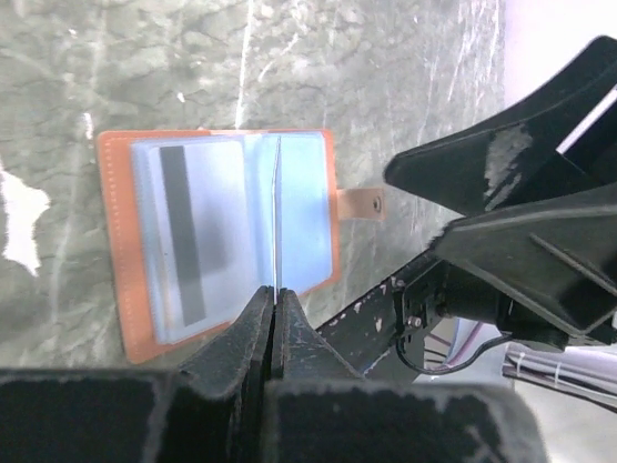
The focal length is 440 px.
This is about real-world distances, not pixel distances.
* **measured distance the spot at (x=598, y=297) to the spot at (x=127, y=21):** 8.9 inches
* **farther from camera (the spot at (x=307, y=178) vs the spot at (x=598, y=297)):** the spot at (x=307, y=178)
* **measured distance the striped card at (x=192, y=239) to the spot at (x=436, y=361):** 14.4 inches
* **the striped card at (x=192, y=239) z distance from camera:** 8.2 inches
